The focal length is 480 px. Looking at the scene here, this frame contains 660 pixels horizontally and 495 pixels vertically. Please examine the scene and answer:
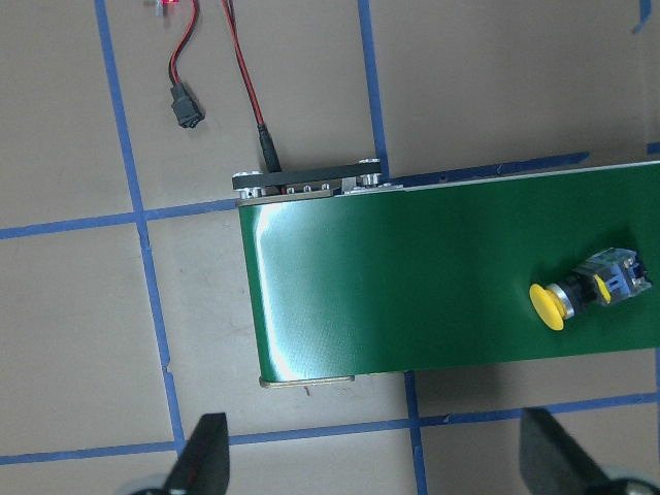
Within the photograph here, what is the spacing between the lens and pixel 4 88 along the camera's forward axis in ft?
1.49

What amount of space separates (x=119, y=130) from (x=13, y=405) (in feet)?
1.02

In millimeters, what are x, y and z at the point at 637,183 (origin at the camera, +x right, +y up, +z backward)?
(235, 51, -367)

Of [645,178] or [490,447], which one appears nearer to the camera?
[645,178]

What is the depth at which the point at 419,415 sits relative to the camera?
477 mm

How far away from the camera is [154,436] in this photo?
19.51 inches

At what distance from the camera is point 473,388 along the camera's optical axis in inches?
18.53

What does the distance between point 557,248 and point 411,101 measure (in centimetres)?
18.0

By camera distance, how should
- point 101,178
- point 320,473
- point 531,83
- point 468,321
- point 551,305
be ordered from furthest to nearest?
point 320,473, point 101,178, point 531,83, point 468,321, point 551,305

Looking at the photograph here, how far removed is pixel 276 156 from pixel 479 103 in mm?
191

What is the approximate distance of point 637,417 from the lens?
465 mm

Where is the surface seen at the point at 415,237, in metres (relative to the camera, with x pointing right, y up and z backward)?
(0.066, 0.009, -0.382)

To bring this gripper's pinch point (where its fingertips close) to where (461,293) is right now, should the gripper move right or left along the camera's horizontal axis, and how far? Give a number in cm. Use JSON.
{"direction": "right", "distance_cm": 9.1}

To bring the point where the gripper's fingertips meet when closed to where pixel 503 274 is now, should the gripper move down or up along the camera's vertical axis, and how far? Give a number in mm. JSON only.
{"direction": "up", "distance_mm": 37}

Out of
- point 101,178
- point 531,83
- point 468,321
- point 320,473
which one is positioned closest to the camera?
point 468,321

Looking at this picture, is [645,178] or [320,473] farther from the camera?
[320,473]

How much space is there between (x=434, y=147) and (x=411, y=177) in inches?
1.34

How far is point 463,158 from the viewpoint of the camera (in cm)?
44.2

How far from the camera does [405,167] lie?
0.45 meters

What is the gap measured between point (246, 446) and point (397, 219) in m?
0.29

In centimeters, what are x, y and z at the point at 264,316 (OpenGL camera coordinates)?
(-5.7, -5.5, -39.7)

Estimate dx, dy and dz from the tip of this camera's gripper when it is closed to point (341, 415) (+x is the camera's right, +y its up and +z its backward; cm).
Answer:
(-0.3, -10.9, -32.1)

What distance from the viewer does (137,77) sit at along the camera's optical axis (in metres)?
0.45

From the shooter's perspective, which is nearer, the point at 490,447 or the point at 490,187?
the point at 490,187

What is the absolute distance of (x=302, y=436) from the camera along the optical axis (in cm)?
48.7

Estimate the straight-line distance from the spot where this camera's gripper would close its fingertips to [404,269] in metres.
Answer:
0.23

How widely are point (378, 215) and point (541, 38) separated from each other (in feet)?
0.73
